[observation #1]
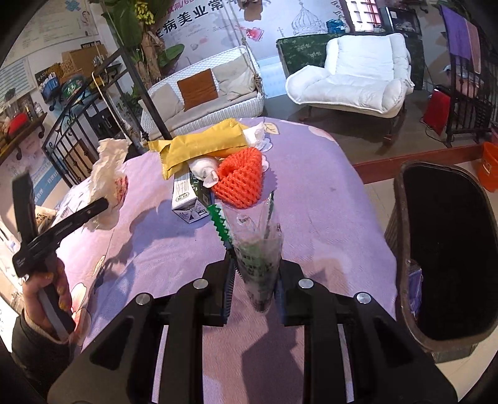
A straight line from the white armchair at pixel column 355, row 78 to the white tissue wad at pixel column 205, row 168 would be 1402 millimeters long.
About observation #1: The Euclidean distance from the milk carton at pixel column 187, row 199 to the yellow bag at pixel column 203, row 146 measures 76 millimeters.
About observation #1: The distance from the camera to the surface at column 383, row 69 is 941 millimeters.
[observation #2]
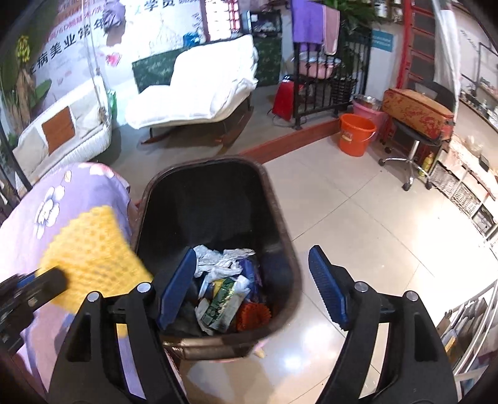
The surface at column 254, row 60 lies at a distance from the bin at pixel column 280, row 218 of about 1594 millimeters.
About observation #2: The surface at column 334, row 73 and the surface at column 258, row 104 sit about 801 millimeters from each other.
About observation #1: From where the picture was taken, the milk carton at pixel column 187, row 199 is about 243 millimeters away.
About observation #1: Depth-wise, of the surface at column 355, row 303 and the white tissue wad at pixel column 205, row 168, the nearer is the surface at column 355, row 303.
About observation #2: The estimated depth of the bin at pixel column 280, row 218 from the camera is 240 millimeters.
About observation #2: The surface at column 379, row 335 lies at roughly 508 millimeters from the camera.
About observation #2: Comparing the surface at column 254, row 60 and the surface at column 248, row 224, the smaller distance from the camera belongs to the surface at column 248, row 224.
